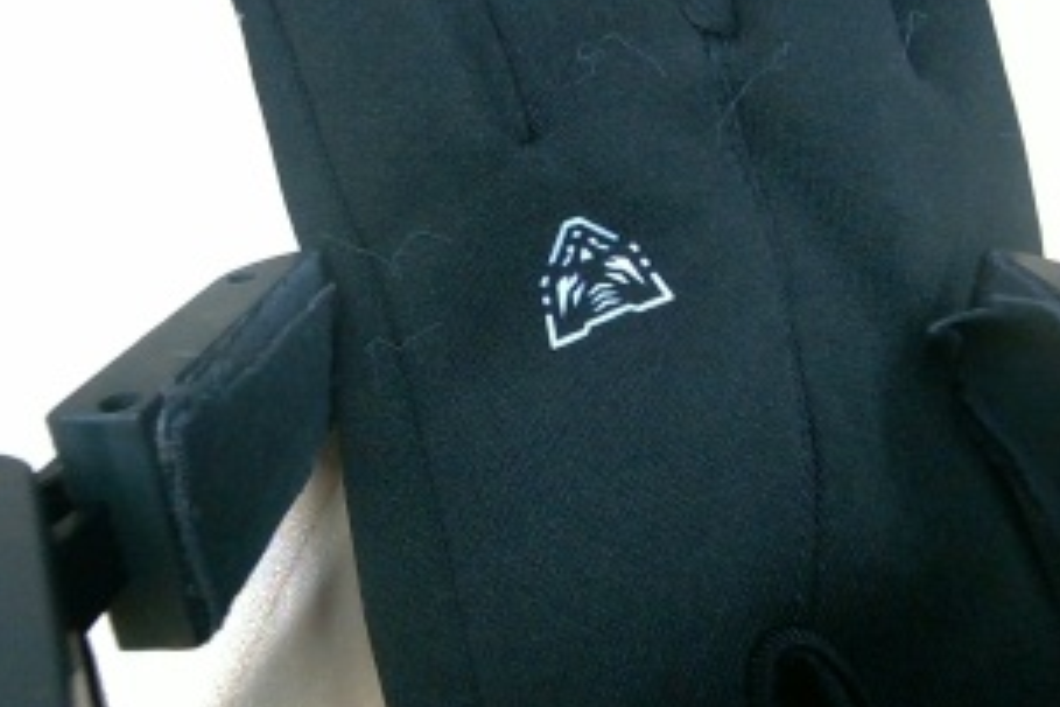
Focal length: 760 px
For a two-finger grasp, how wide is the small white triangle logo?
14 mm.
